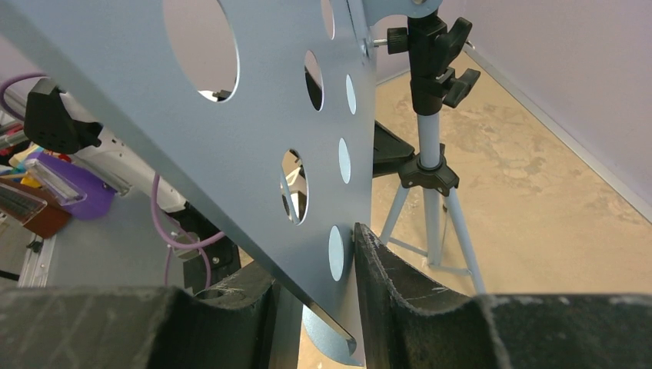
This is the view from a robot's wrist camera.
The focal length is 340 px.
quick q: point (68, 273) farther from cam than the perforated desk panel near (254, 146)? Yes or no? yes
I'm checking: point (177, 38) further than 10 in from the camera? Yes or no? yes
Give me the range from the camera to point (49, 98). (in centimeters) 39.1 cm
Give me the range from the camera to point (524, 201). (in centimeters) 61.9 cm
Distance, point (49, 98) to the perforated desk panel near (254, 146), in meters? 0.452 m
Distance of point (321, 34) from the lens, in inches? 6.0 in
